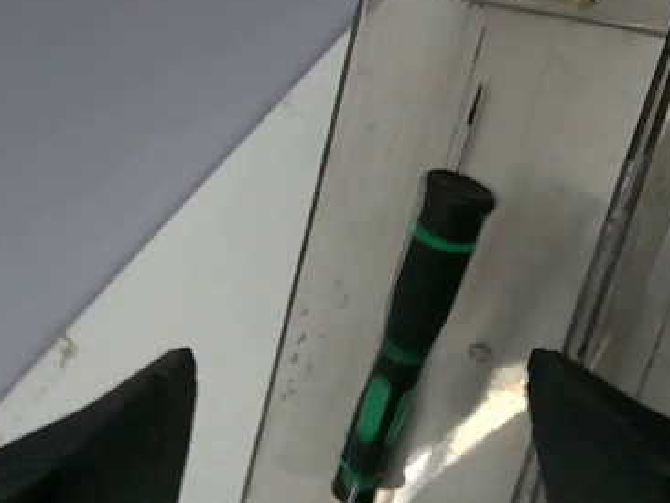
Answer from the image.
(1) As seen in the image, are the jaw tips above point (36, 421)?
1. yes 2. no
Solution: 1. yes
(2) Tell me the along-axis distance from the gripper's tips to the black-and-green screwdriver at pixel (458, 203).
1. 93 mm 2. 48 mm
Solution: 2. 48 mm
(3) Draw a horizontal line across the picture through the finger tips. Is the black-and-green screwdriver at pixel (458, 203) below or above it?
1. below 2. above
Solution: 2. above
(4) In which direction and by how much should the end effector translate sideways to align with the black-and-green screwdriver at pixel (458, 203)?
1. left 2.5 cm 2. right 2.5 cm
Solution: 2. right 2.5 cm
